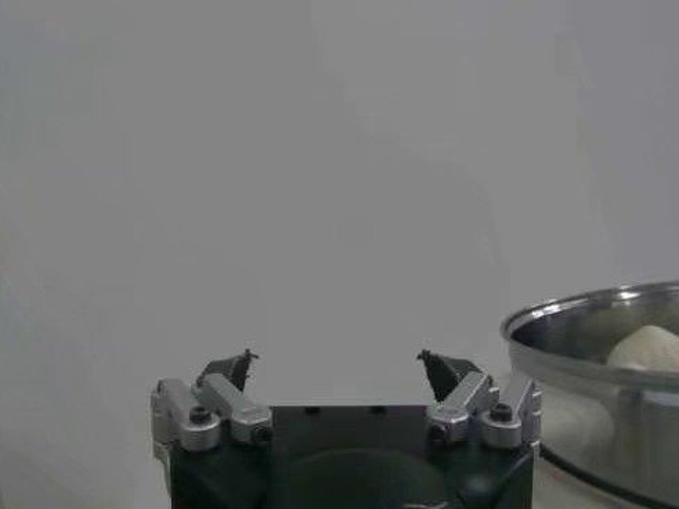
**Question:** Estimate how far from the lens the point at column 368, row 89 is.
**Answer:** Approximately 58.6 cm.

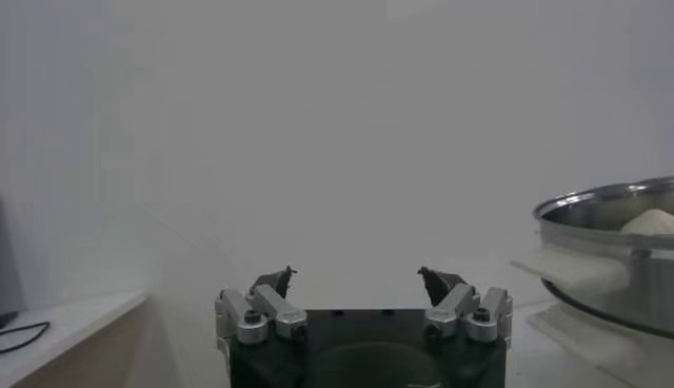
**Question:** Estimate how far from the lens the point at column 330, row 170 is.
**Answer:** Approximately 61.0 cm.

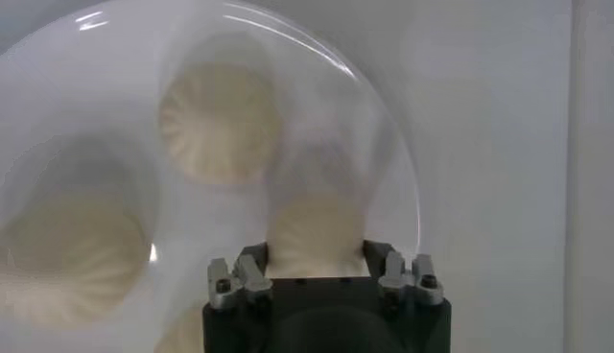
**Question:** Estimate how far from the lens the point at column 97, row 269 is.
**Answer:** Approximately 17.8 cm.

